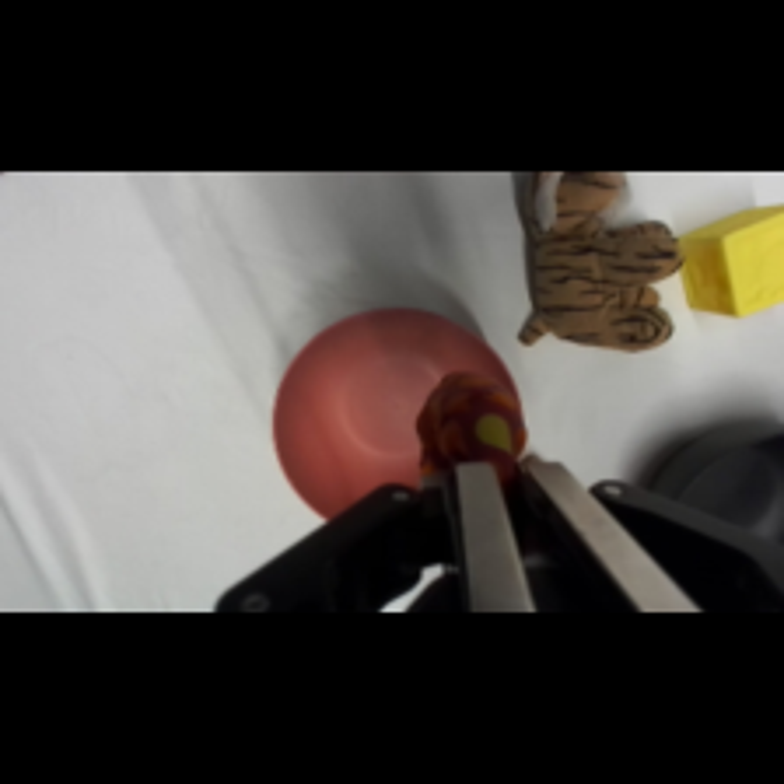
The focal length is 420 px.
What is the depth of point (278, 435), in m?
0.297
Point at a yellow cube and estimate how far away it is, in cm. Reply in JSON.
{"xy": [733, 264], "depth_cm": 26.9}
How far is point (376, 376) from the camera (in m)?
0.342
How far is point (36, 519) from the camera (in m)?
0.384
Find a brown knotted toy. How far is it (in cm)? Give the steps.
Position in the image: (589, 281)
Endpoints: (530, 262), (680, 262)
Span in the image = 680 − 530 = 150 px
True span ≈ 8.8 cm
Depth = focal length × true span ÷ span in the image = 420 × 8.8 ÷ 150 = 24.6 cm
